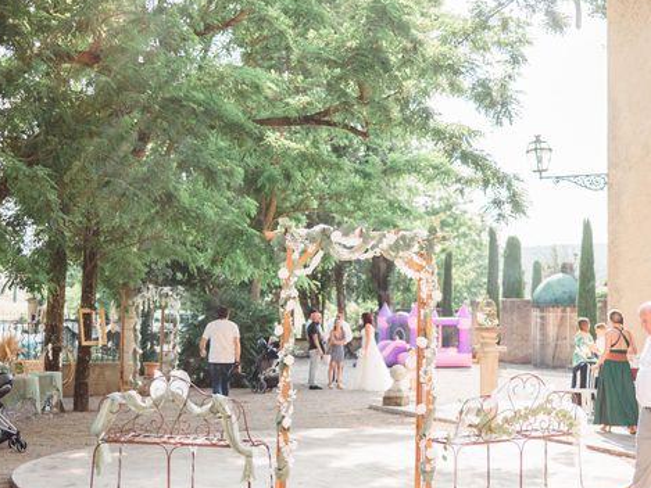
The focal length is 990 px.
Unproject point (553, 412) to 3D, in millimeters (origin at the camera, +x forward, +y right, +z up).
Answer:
(9341, 2173, -1610)

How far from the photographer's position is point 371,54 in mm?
15737

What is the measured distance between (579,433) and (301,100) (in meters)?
9.65

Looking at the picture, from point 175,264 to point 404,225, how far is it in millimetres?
7344

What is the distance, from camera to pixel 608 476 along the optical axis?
10.0 metres

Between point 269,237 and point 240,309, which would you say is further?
point 240,309

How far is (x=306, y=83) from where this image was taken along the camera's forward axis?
17443 millimetres

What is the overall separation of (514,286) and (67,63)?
104ft

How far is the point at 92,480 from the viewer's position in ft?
28.9

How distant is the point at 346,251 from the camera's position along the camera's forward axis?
862 centimetres

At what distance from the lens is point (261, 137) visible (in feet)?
59.7

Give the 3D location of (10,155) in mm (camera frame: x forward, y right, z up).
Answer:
(12971, -4102, 1147)

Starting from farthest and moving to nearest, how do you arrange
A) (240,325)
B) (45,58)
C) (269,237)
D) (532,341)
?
(532,341), (240,325), (45,58), (269,237)

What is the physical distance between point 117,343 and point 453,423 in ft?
35.7

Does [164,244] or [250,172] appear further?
[250,172]

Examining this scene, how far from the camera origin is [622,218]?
15491mm

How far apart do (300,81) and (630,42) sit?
224 inches

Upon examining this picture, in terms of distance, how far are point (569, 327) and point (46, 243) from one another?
21.0 m

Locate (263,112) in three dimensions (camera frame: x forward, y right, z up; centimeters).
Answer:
(1721, -108, 228)

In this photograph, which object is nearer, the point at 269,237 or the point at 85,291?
the point at 269,237

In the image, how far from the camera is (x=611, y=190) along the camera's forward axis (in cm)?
1574

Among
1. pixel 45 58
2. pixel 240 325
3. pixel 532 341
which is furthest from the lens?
pixel 532 341

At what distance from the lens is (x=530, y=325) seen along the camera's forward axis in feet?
111
